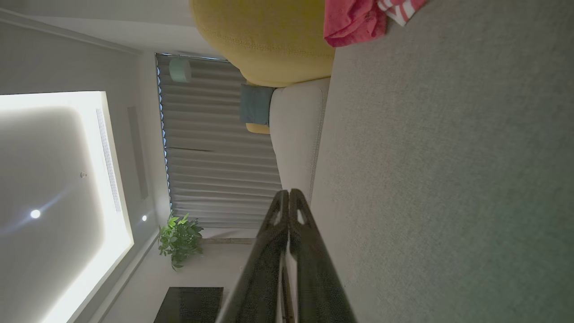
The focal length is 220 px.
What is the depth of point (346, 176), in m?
0.267
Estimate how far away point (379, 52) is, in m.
0.211
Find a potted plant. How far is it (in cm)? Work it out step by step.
Pixel: (180, 236)
Edge pixels: (168, 221), (191, 254)
Size in the image = sqrt((191 - 168)^2 + (254 - 221)^2) = 40 px
Real size: about 64.3 cm
Depth = focal length * real size / size in the image = 220 * 64.3 / 40 = 353.6 cm
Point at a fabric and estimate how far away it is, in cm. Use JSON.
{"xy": [443, 202], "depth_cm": 13.9}
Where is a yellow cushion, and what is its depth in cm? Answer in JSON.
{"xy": [263, 32], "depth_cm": 46.8}
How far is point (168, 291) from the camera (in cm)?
283.8
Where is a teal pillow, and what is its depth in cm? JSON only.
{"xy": [250, 112], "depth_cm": 280.0}
